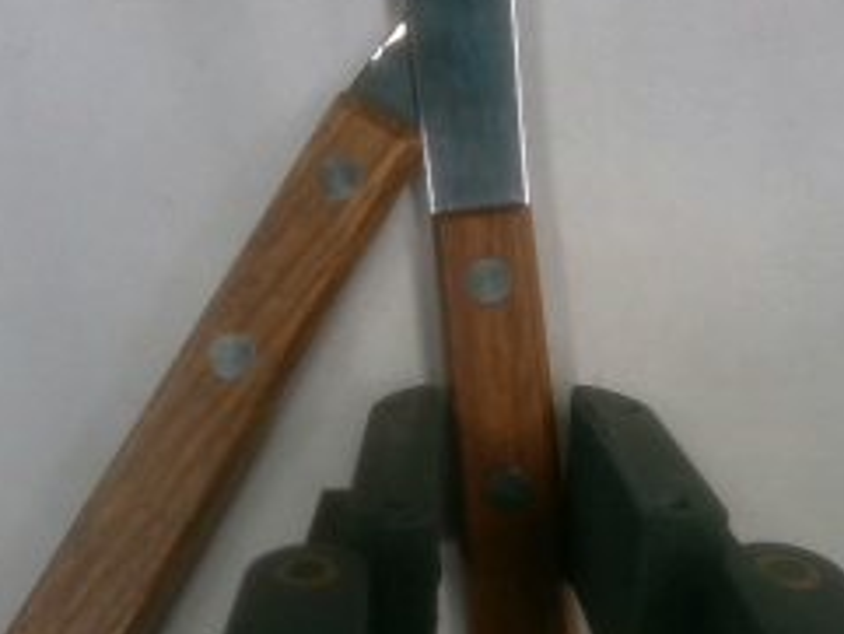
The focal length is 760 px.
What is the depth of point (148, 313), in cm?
10.9
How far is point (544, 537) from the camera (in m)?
0.088
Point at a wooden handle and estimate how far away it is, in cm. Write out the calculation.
Position in the image: (134, 537)
Edges: (161, 380), (256, 439)
Span in pixels = sqrt((256 - 161)^2 + (439 - 380)^2) = 112 px
Real span: about 1.5 cm
Distance = focal length * real span / span in pixels = 760 * 1.5 / 112 = 10.2 cm
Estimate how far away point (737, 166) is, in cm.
11.1
